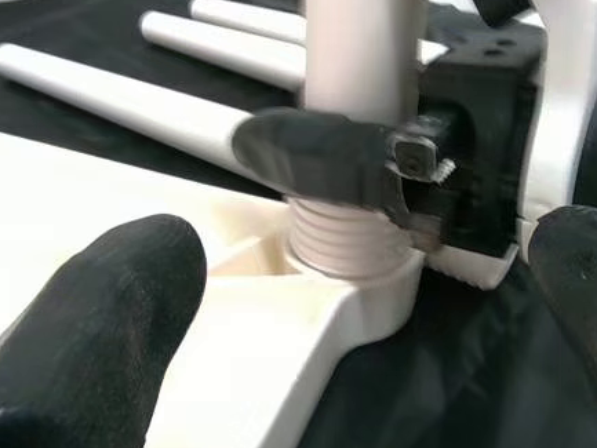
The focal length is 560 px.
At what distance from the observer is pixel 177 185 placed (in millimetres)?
237

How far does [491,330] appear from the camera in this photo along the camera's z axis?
22.0cm

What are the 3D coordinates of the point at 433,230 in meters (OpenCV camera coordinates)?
(0.038, 0.002, 0.154)

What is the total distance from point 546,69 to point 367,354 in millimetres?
123

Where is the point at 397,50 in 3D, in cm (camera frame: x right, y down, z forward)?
(2.8, -4.8, 15.4)

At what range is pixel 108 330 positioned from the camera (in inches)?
2.61

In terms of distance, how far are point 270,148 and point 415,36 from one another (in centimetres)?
5.3

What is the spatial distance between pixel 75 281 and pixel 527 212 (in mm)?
102

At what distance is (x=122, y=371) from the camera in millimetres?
69

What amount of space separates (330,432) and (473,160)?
9.9 cm

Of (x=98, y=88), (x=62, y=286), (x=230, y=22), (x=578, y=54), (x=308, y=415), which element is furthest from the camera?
(x=230, y=22)

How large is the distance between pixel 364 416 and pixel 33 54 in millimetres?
324

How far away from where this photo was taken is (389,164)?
0.472 feet

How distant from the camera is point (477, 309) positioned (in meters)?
0.229

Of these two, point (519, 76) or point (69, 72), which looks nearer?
point (519, 76)

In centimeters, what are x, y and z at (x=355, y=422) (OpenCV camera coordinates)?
(1.9, 6.5, 18.7)

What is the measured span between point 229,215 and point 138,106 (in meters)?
0.104

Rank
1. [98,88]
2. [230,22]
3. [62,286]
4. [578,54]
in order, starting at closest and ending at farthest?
[62,286] < [578,54] < [98,88] < [230,22]

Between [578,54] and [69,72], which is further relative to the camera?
[69,72]

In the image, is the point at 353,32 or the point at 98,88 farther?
the point at 98,88

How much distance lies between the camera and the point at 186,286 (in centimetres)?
9.2

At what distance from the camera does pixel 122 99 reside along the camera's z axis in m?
0.301

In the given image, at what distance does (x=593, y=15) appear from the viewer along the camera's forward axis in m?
0.113
